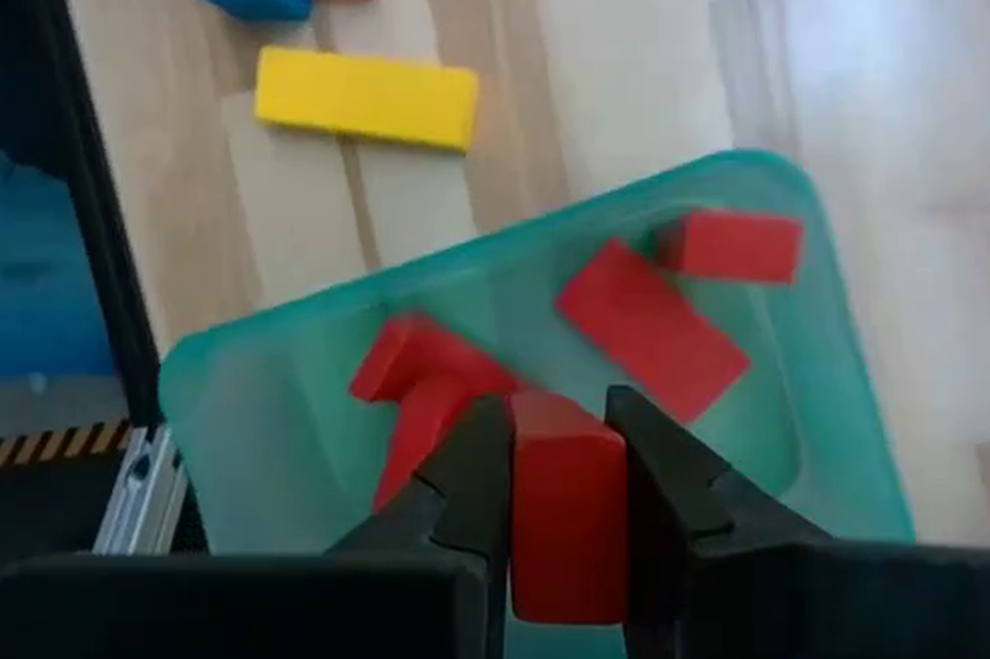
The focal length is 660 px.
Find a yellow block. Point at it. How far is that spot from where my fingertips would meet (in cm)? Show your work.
Where the fingertips would meet: pixel (540, 421), depth ≈ 10.9 cm
Yellow block: pixel (352, 95), depth ≈ 21.9 cm
Forward = object depth - fingertip depth = 21.9 - 10.9 = 11.0 cm
Right of the fingertips ≈ -5.2 cm
Down from the fingertips ≈ -9.0 cm
Distance = √(forward² + right² + down²) = √(11.0² + (-5.2)² + (-9.0)²) = 15.1 cm
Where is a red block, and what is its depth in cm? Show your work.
Position in the image: (619, 300)
Edges: (583, 269), (720, 393)
Size in the image = √((720 - 583)² + (393 - 269)²) = 185 px
True size ≈ 5.7 cm
Depth = focal length × true size / size in the image = 660 × 5.7 / 185 = 20.3 cm
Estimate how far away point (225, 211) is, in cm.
25.0
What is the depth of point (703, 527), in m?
0.064
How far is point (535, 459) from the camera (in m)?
0.082
